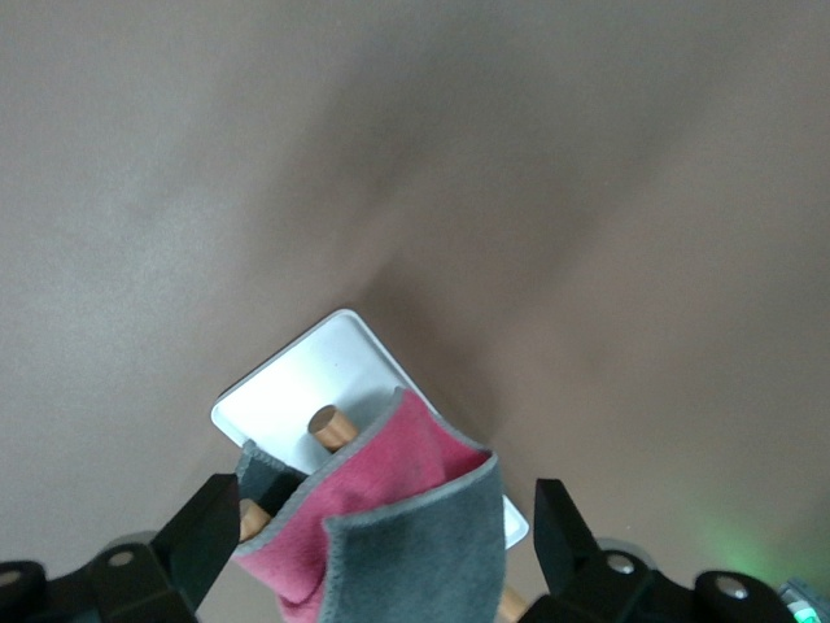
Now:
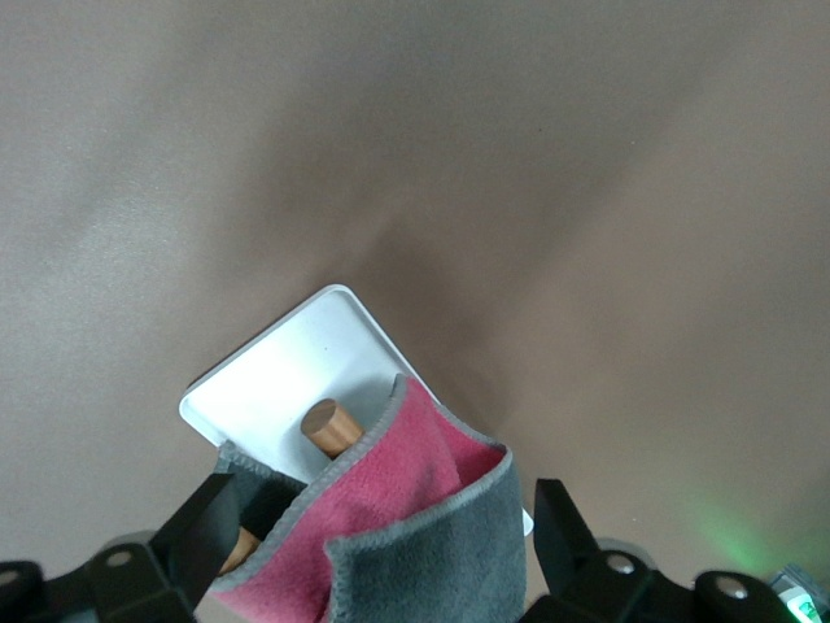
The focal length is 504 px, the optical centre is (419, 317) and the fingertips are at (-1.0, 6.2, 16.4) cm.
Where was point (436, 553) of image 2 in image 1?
[417, 534]
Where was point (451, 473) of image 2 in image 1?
[437, 470]
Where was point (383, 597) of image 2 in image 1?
[370, 565]
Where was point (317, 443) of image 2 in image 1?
[320, 440]
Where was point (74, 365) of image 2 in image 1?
[126, 377]
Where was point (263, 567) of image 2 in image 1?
[275, 537]
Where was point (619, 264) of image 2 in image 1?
[609, 287]
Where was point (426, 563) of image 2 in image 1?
[408, 542]
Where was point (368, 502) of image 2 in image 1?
[360, 489]
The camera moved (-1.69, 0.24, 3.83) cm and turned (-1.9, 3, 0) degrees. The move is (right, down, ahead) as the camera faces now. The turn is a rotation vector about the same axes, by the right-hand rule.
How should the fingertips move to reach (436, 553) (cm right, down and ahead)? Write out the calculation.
In image 1: (417, 534)
Lens distortion: small
Without the rotation = (417, 534) rotated by (1.9, -3, 0) degrees = (391, 515)
Shift in x = 391 − 436 = -45 px
Pixels from centre = 391 − 419 = -28 px
Depth = (focal length × move right − pixels from centre × move ahead) / shift = (504 × (-1.69) − (-28) × 3.83) / (-45) = (-851.76 − (-107.24)) / (-45) = -744.52 / (-45) = 16.5 cm
Right of the camera = (x − centre x) × depth / focal length = (436 − 419) × 16.5 / 504 = 0.6 cm
Down from the camera = (y − centre y) × depth / focal length = (553 − 317) × 16.5 / 504 = 7.7 cm
Offset = (right, down, depth) − fingertips = (0.6, 7.7, 16.5) − (-1.0, 6.2, 16.4) = (1.6, 1.5, 0.1) cm
Between the fingers? maybe
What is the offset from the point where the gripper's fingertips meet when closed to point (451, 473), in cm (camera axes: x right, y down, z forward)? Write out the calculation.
In image 1: (437, 470)
Lens distortion: small
Without the rotation = (437, 470) rotated by (1.9, -3, 0) degrees = (411, 452)
Shift in x = 411 − 451 = -40 px
Pixels from centre = 411 − 419 = -8 px
Depth = (focal length × move right − pixels from centre × move ahead) / shift = (504 × (-1.69) − (-8) × 3.83) / (-40) = (-851.76 − (-30.64)) / (-40) = -821.12 / (-40) = 20.5 cm
Right of the camera = (x − centre x) × depth / focal length = (451 − 419) × 20.5 / 504 = 1.3 cm
Down from the camera = (y − centre y) × depth / focal length = (473 − 317) × 20.5 / 504 = 6.3 cm
Offset = (right, down, depth) − fingertips = (1.3, 6.3, 20.5) − (-1.0, 6.2, 16.4) = (2.3, 0.1, 4.1) cm
Between the fingers? no
